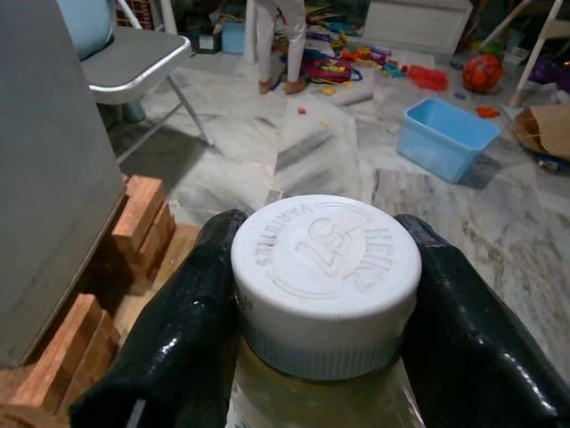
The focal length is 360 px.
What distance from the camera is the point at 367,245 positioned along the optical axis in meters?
0.069

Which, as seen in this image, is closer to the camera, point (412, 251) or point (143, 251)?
point (412, 251)

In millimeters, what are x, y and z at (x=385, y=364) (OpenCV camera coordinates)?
(19, 29, 68)

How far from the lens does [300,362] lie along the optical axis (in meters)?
0.063

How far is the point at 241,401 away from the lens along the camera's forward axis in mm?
78

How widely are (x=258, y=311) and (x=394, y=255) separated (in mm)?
27

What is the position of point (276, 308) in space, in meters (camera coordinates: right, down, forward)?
(-0.001, 0.016, 0.059)

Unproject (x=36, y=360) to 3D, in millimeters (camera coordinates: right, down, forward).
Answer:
(-434, 267, 632)

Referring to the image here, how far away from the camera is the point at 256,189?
1213 mm

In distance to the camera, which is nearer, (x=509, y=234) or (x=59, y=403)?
(x=59, y=403)

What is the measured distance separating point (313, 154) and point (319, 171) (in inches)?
3.82

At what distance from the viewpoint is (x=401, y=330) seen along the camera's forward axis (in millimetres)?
65

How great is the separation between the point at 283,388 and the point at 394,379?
0.074 feet

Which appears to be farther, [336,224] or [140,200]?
[140,200]

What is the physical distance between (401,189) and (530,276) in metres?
0.461

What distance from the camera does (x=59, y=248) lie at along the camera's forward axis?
0.662 m

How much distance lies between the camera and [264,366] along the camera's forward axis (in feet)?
0.224

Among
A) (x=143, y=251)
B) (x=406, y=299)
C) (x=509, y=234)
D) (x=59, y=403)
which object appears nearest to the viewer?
(x=406, y=299)

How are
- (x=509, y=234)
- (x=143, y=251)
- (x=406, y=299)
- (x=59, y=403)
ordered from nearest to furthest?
(x=406, y=299) → (x=59, y=403) → (x=143, y=251) → (x=509, y=234)

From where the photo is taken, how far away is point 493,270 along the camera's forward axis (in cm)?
104.7

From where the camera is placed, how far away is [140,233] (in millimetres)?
868

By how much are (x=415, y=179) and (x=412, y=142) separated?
140 mm

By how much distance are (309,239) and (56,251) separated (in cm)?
72.5
